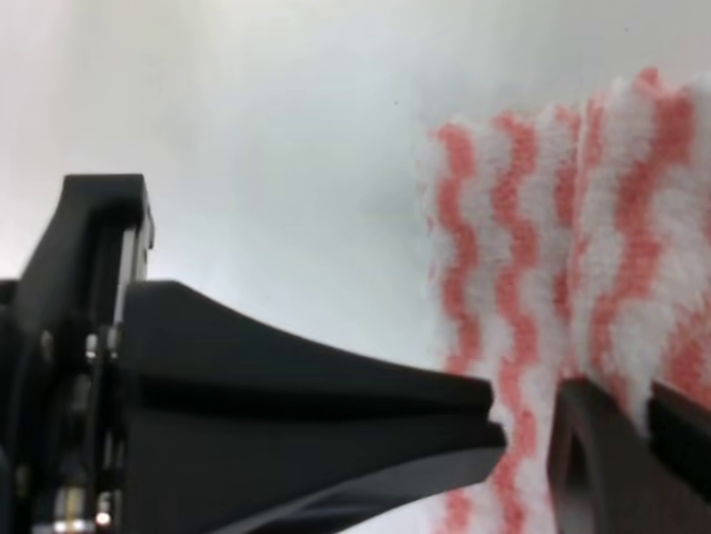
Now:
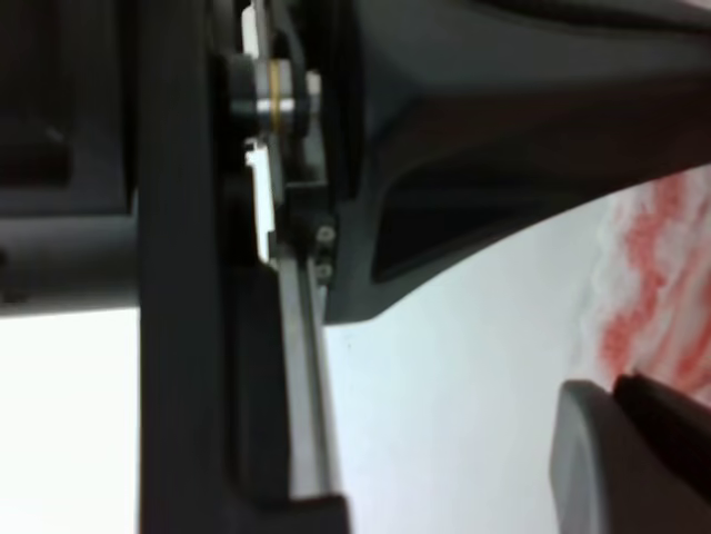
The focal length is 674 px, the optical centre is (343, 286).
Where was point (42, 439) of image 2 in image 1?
out of view
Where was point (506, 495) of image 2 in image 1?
out of view
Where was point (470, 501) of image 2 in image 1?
out of view
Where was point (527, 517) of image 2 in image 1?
out of view
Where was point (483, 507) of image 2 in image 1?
out of view
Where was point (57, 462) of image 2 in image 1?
out of view
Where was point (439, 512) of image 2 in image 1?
out of view
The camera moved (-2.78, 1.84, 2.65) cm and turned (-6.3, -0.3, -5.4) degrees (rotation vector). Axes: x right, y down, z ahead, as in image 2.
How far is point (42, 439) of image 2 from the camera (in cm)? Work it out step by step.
Match in image 1: out of view, so can't triangulate
Estimated depth ≈ 31.0 cm
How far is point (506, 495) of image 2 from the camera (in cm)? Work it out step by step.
Match in image 1: out of view, so can't triangulate
Estimated depth ≈ 18.5 cm
